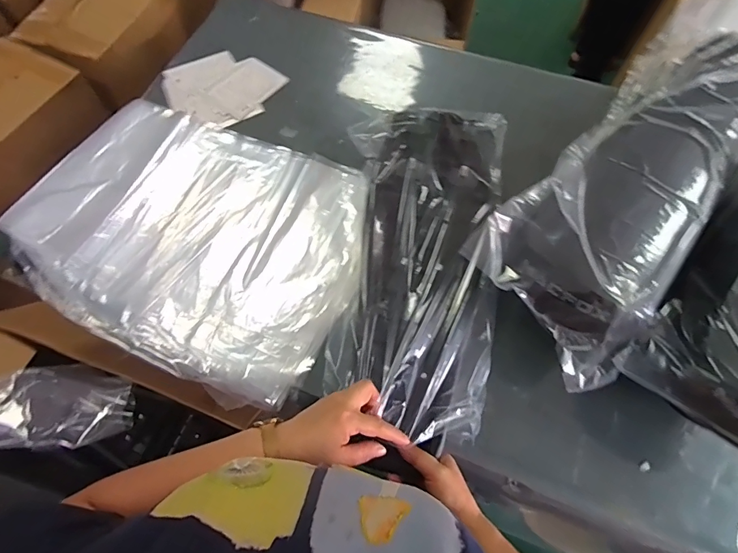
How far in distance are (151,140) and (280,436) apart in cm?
62.6

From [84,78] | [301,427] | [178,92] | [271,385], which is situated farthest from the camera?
[84,78]

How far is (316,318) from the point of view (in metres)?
0.656

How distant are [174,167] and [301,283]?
0.330m

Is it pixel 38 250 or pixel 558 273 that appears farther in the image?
pixel 38 250

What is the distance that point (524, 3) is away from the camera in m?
2.063

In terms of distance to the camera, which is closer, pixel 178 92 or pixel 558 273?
pixel 558 273

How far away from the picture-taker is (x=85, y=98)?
1204 millimetres

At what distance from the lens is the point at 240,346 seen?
0.633 metres

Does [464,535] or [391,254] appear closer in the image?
[464,535]

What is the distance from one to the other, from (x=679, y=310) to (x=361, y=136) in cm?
54.3

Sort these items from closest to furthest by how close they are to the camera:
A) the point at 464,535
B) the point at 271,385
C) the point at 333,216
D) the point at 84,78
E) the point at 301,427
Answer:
the point at 464,535
the point at 301,427
the point at 271,385
the point at 333,216
the point at 84,78

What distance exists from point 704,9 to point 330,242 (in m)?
1.228

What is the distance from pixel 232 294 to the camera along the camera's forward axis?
66.3 cm

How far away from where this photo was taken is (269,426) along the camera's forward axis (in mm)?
444

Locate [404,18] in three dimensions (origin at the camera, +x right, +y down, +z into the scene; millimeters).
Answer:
(142, -1041, 1690)

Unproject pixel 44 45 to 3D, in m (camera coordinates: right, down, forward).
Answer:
(-0.921, -0.655, 1.146)

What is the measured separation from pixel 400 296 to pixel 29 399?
0.881m

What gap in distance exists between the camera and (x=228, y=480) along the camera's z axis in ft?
0.962

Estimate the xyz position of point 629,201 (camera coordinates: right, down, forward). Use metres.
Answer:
(0.329, -0.096, 0.540)

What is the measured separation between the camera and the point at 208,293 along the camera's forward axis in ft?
2.188

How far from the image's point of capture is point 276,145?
0.805 meters

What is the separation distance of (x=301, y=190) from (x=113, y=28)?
1.136 metres
